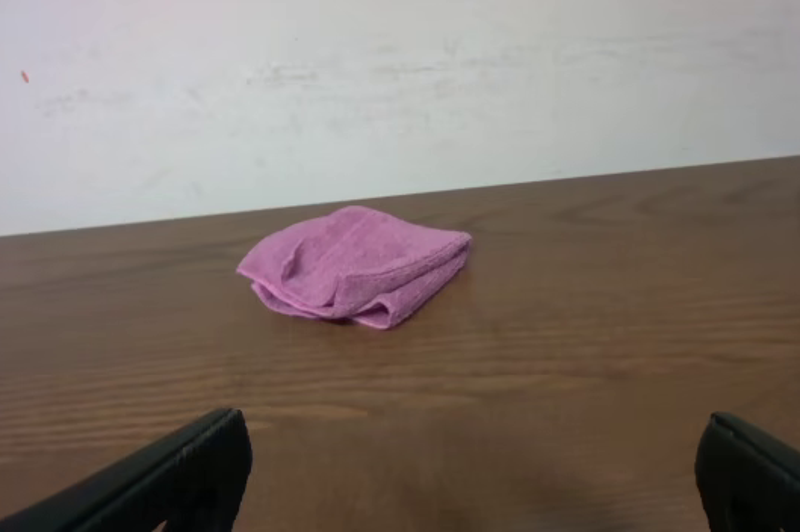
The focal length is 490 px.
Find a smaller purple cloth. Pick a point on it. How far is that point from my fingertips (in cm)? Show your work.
Where the fingertips would meet: at (463, 434), depth ≈ 9.5 cm
Smaller purple cloth: at (384, 274), depth ≈ 39.7 cm
Ahead = object depth - fingertip depth = 39.7 - 9.5 = 30.2 cm
Right of the fingertips ≈ -6.6 cm
Down from the fingertips ≈ -2.3 cm
Straight-line distance = √(ahead² + right² + down²) = √(30.2² + (-6.6)² + (-2.3)²) = 31.0 cm
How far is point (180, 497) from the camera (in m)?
0.075
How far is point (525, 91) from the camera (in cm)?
61.2
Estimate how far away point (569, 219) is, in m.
0.542
